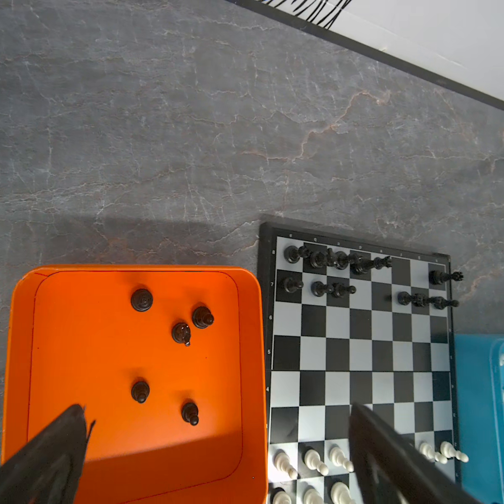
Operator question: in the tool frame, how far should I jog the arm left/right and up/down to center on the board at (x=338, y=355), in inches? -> 5.2 in to the right, 5.5 in down
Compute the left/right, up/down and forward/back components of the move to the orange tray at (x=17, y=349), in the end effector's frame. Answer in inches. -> 5.4 in to the left, 2.0 in down, 3.4 in forward
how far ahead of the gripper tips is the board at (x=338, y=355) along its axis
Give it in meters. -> 0.167 m
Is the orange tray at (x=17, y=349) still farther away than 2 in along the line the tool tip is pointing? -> Yes
